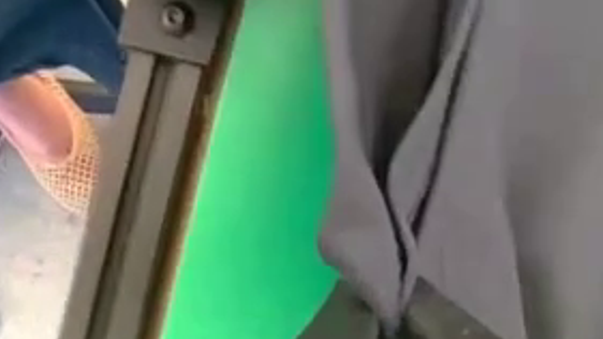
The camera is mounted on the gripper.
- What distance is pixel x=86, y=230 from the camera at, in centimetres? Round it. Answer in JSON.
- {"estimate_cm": 19}
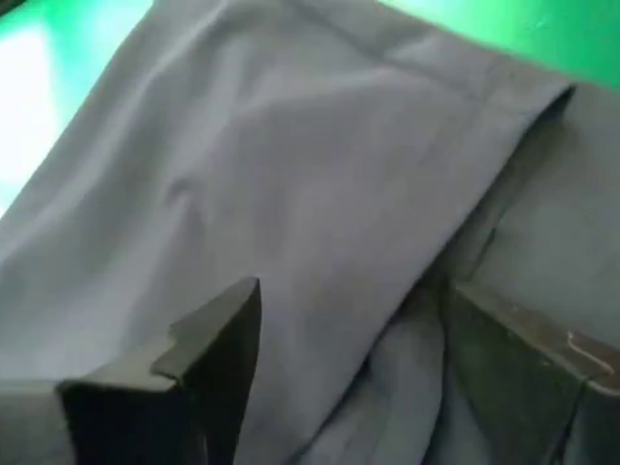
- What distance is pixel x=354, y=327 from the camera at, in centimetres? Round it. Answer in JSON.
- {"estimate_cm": 13}
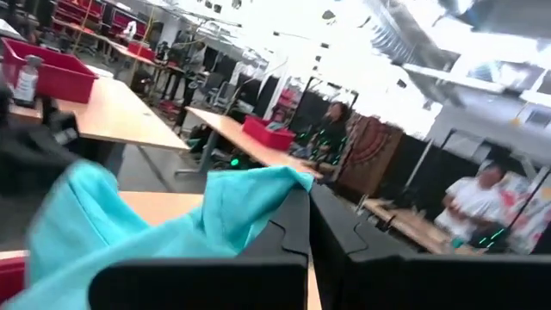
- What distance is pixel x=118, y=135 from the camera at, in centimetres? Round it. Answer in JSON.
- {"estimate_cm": 176}
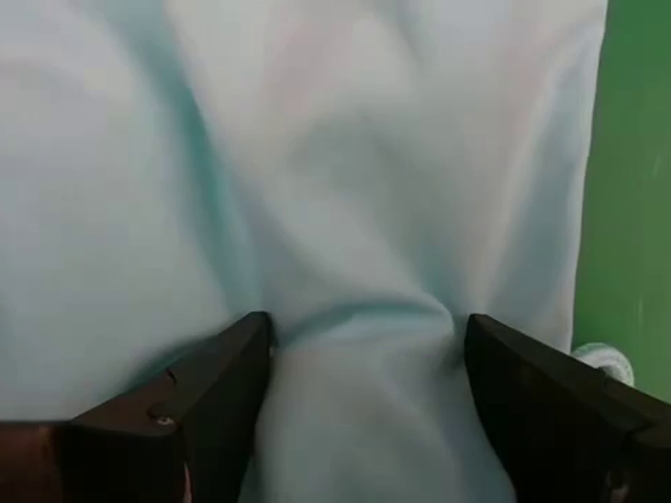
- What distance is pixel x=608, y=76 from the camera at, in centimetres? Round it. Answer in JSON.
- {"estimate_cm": 12}
